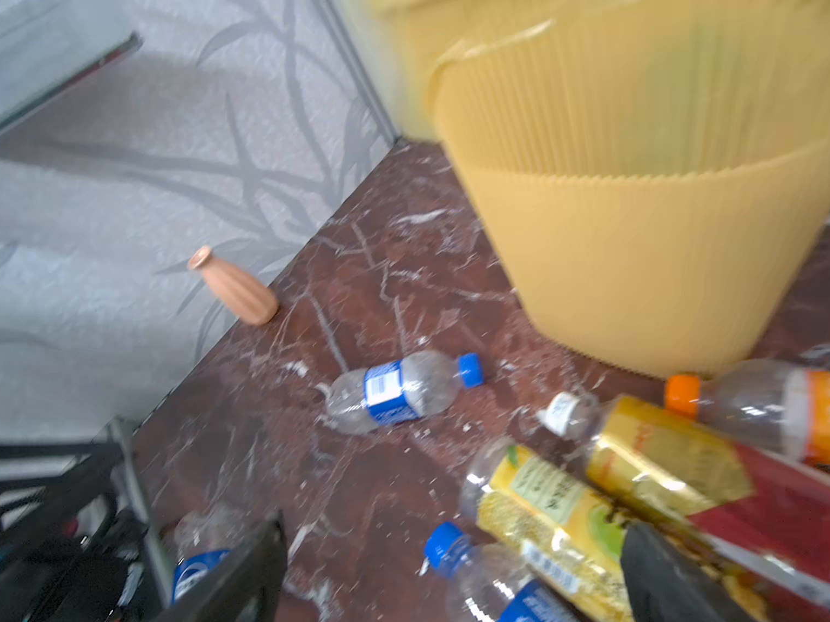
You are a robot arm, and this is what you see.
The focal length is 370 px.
Tell me how much farther the gripper must advance to line up with the red-and-yellow labelled bottle @ (732, 496).
About 0.074 m.

Tell me how much farther the gripper must advance to line up with the blue-capped bottle @ (510, 604).
About 0.063 m.

Is the blue-capped bottle @ (510, 604) located on the left relative to the gripper in this image? (Y/N)
N.

Tell me the sideways distance I'd have to cover to line up with the red-and-yellow labelled bottle @ (732, 496).
0.154 m right.

How far is the blue-capped bottle @ (510, 604) displaced vertically from the end effector's aim, in the end effector frame?
0.145 m down.

